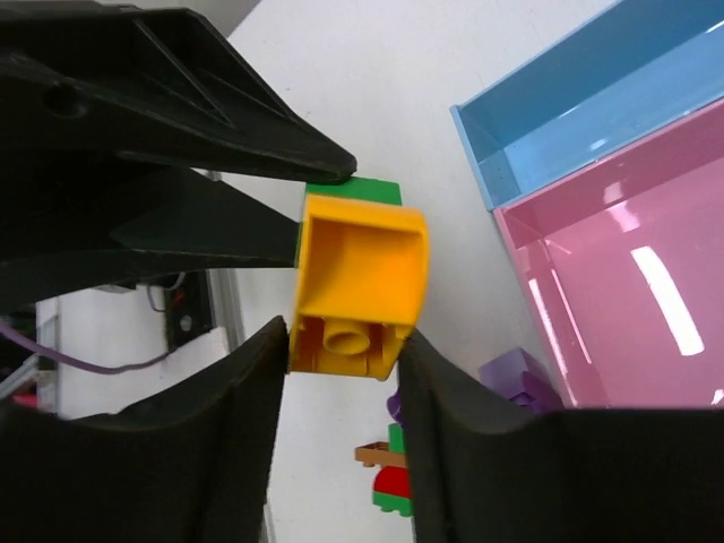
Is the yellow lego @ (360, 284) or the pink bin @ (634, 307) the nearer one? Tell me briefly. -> Pretty sure it's the yellow lego.
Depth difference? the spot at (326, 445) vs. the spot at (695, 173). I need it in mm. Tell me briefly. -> Something like 146 millimetres.
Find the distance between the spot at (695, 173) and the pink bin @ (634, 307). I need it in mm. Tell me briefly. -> Estimated: 82 millimetres.
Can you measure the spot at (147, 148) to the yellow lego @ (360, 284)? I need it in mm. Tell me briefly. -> roughly 70 millimetres
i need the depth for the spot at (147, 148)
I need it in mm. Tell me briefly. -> It's roughly 121 millimetres from the lens.
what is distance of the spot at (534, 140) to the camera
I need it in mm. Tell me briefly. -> The spot at (534, 140) sits about 310 millimetres away.
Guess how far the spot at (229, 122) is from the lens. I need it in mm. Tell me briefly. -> That's 132 millimetres.
